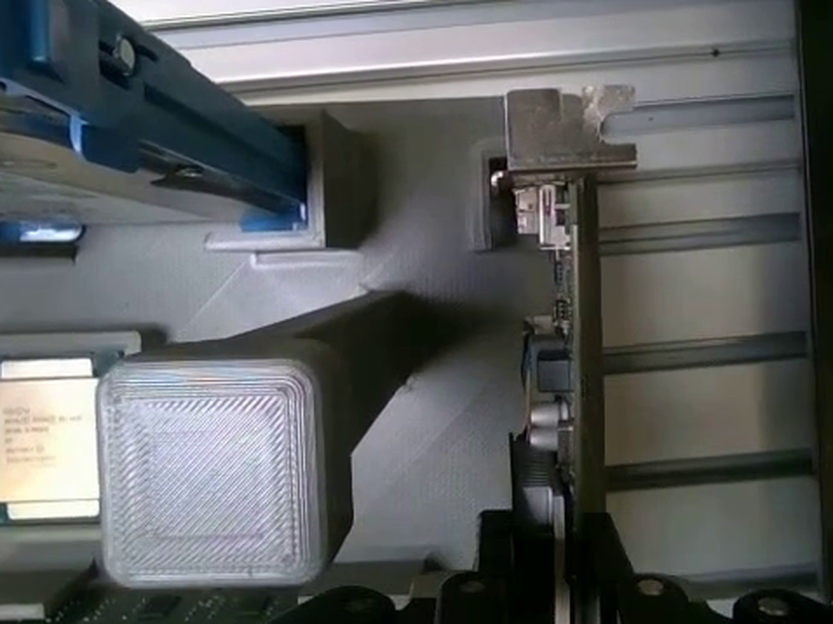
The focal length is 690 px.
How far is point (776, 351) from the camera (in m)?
0.22
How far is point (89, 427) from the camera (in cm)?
20.5
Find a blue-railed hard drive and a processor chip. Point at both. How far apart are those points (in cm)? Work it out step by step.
Blue-railed hard drive: at (72, 121), depth ≈ 8.8 cm
Processor chip: at (37, 440), depth ≈ 20.5 cm
Offset across the image ≈ 10.9 cm
Depth offset = 20.5 - 8.8 = 11.7 cm
Distance = √(offset across the image² + depth offset²) = √(10.9² + 11.7²) = 16.0 cm
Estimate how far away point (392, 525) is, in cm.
22.0
